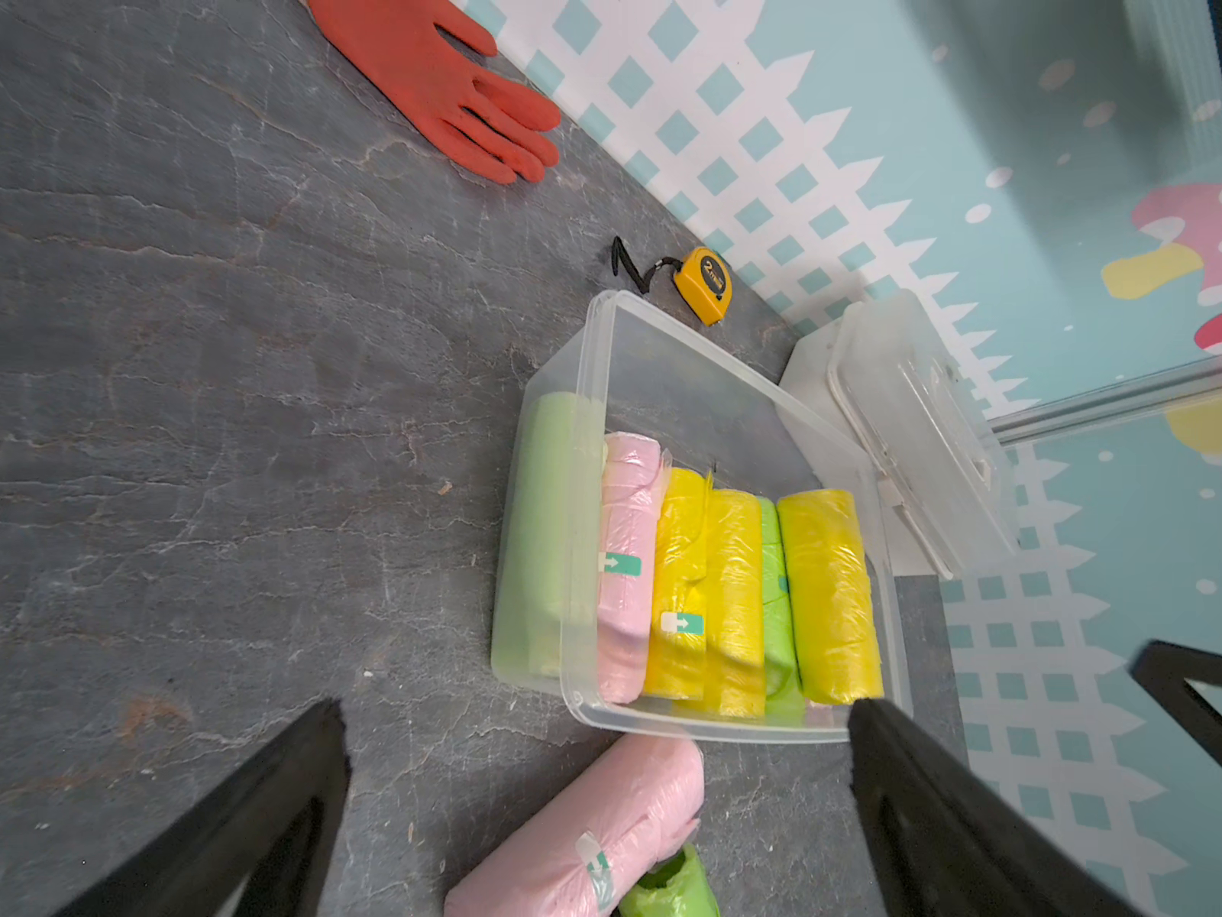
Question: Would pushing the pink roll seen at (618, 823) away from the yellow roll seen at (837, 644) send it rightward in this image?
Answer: no

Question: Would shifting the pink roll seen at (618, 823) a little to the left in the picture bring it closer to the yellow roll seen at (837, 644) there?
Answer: no

